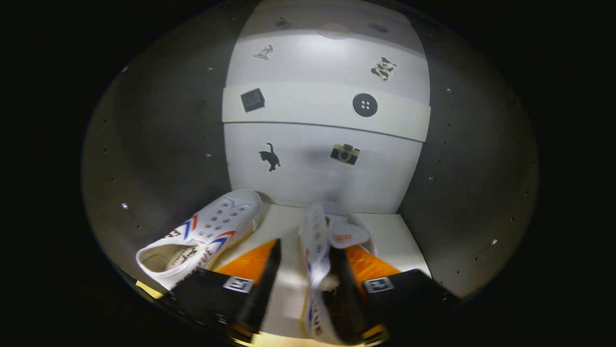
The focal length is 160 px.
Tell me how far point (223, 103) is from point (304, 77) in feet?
0.466

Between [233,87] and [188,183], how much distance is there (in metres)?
0.185

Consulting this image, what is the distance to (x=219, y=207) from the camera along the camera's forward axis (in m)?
0.201

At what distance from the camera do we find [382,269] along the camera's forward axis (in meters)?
0.084

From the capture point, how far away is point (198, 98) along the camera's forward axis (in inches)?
5.56

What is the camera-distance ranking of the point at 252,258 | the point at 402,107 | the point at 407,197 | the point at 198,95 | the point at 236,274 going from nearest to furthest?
the point at 236,274
the point at 252,258
the point at 198,95
the point at 402,107
the point at 407,197

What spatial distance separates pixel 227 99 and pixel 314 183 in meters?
0.223

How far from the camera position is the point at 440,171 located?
16.8cm

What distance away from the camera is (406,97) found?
179 millimetres

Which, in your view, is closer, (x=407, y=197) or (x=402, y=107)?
(x=402, y=107)

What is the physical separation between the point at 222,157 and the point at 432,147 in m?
0.348

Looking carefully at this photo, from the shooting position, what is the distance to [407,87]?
0.559ft

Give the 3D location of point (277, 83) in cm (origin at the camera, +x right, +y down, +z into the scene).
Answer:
(-5.1, -16.4, 18.9)

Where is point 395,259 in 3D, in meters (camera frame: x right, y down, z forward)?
(0.112, 0.122, 0.166)

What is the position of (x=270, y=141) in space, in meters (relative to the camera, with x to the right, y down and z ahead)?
(-0.065, -0.068, 0.235)

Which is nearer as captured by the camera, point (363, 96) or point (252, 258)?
point (252, 258)

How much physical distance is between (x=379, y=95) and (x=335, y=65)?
82 mm

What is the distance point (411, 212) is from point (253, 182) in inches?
11.41

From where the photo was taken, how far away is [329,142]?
0.227 meters

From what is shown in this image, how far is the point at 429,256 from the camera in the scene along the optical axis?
14.9cm

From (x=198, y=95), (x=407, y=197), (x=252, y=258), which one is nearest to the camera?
(x=252, y=258)

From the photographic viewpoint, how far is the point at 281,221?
23.8 cm
